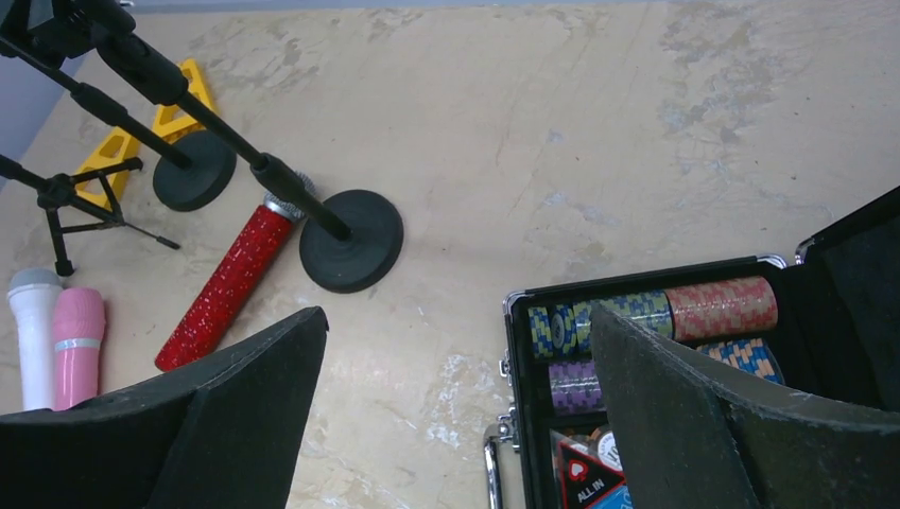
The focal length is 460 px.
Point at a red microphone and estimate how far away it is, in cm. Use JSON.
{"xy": [210, 315], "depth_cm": 44.5}
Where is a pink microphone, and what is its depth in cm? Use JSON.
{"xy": [80, 317], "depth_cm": 48.1}
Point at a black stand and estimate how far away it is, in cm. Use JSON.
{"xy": [54, 188], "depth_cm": 47.4}
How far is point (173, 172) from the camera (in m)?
0.554
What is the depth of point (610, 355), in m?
0.126
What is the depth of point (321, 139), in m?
0.535
